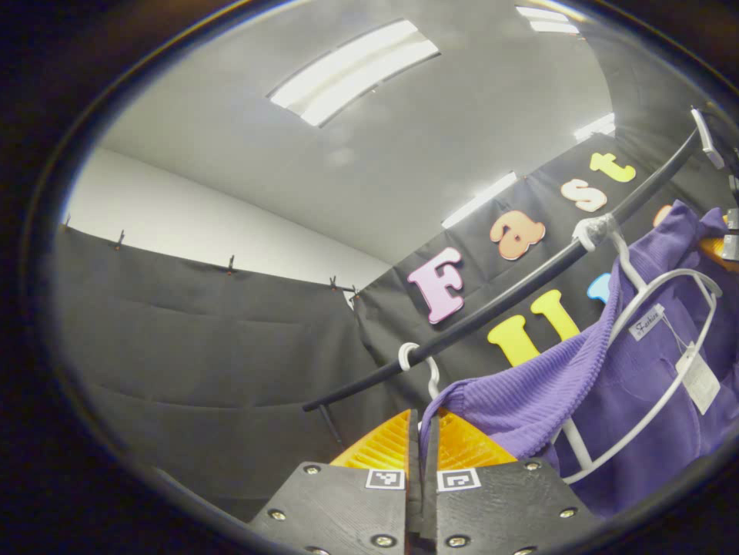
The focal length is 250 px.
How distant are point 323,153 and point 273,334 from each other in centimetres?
153.1

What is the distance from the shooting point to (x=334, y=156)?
172.0 centimetres

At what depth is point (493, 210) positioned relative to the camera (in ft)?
3.219

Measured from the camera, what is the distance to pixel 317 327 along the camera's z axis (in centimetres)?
108.9

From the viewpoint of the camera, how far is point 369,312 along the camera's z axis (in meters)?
1.235

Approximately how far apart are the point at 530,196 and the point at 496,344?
732 mm

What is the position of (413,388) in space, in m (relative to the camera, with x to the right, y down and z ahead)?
(0.158, 0.500, 0.872)

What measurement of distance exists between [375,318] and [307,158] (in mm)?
1454

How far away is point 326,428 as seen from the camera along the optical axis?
68.6cm

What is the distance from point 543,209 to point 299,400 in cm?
125.2

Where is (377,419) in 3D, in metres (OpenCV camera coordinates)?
(0.005, 0.623, 0.813)

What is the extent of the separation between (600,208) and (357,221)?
2030 mm

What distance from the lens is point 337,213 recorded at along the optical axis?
2204mm

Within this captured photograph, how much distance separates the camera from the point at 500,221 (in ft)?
3.077

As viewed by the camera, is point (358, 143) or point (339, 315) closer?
point (339, 315)

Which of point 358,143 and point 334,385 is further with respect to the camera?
point 358,143

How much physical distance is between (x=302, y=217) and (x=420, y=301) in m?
1.543

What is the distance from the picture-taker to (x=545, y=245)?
75.1 centimetres

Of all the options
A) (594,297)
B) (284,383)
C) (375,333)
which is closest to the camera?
(594,297)

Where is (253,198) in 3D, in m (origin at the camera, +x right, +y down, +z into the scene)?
(-0.978, -0.717, 1.777)

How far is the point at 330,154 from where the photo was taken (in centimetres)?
169.8

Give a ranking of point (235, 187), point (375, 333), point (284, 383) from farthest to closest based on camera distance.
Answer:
point (235, 187) → point (375, 333) → point (284, 383)

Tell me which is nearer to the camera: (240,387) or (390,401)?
(240,387)
